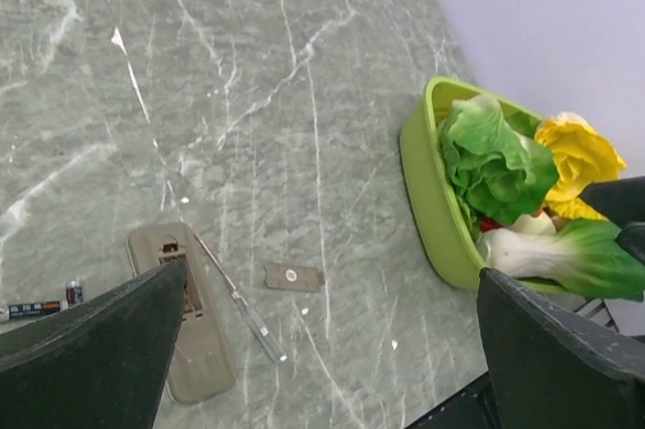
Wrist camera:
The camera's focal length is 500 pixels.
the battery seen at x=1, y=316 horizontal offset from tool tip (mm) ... 209 left
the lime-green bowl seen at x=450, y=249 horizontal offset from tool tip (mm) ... 110 right
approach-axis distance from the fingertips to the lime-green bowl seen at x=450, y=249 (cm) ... 24
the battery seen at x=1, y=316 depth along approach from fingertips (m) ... 0.06
